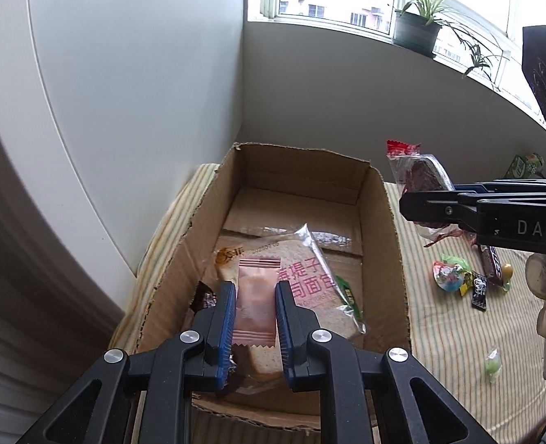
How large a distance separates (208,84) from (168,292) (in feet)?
1.12

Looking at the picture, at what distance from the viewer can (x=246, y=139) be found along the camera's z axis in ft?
2.52

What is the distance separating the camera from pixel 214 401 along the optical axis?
14.3 centimetres

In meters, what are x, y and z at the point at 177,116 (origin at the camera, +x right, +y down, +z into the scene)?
(-0.112, -0.126, 0.264)

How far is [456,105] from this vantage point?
23.13 inches

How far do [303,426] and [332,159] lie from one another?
0.26 m

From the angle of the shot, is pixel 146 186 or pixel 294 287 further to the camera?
pixel 146 186

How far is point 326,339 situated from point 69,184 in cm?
14.9

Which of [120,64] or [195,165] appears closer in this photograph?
[120,64]

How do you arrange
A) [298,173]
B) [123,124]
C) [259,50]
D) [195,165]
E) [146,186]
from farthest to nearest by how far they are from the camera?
[259,50] > [195,165] > [298,173] > [146,186] > [123,124]

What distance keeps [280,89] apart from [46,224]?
683 mm

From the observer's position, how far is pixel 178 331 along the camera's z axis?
7.00 inches

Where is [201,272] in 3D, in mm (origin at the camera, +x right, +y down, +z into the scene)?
(-65, 46, 219)

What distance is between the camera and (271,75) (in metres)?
0.61

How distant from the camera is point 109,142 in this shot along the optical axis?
0.486 feet

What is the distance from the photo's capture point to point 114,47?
4.73 inches

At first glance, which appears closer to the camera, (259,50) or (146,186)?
(146,186)

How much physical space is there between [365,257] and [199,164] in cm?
27.8

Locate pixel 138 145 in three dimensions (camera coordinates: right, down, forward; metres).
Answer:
(-0.117, -0.068, 0.192)

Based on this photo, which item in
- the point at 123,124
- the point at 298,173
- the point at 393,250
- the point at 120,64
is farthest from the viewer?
the point at 298,173

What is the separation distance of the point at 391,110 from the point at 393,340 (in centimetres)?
70.6

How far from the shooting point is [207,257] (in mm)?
234

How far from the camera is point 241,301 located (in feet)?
0.40
